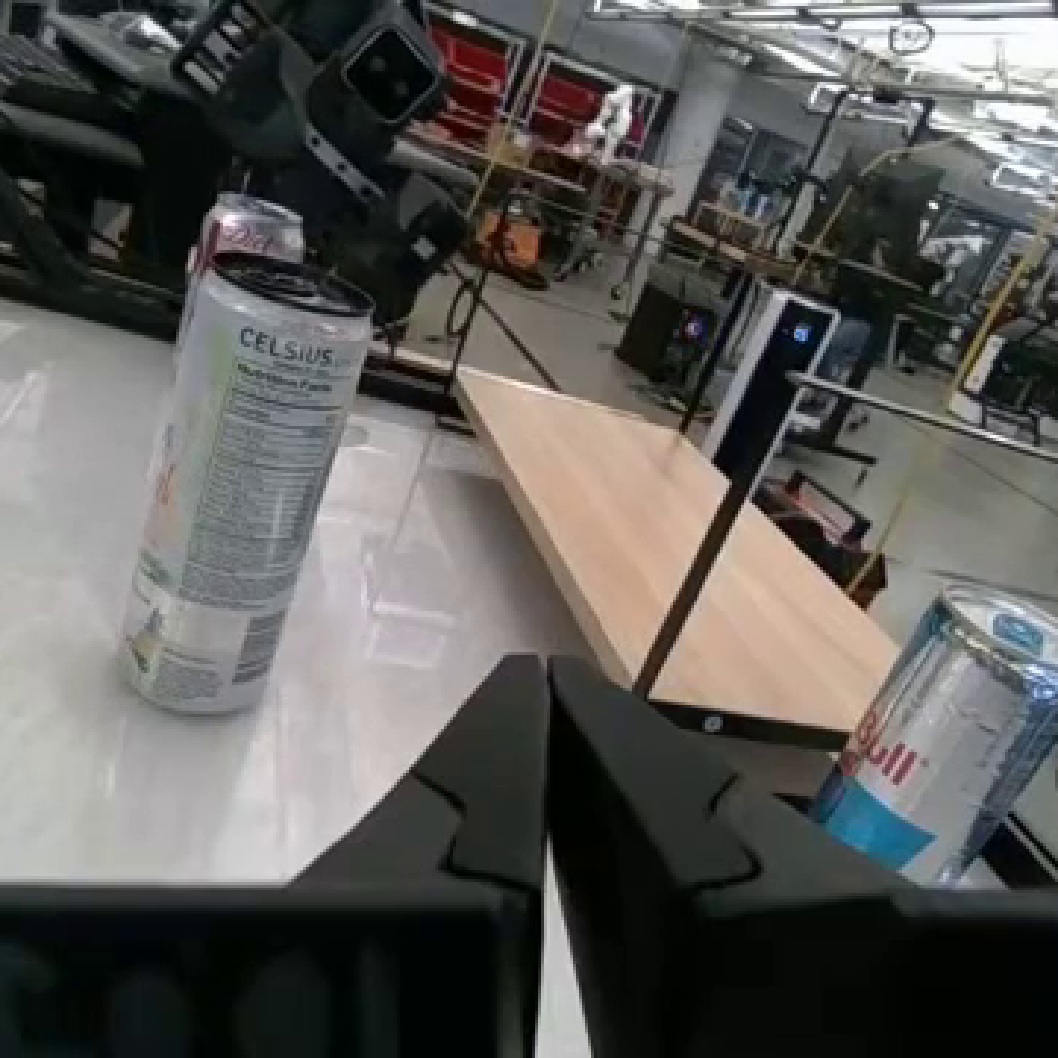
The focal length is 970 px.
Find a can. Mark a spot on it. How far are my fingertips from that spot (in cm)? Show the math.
Where the fingertips would meet: at (554, 694), depth ≈ 10.9 cm
Can: at (242, 486), depth ≈ 30.3 cm
Ahead = object depth − fingertip depth = 30.3 − 10.9 = 19.4 cm
Right of the fingertips ≈ -7.9 cm
Down from the fingertips ≈ -3.2 cm
Total distance = √(ahead² + right² + down²) = √(19.4² + (-7.9)² + (-3.2)²) = 21.2 cm
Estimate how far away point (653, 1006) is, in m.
0.067
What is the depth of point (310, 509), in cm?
32.2
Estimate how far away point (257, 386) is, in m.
0.290
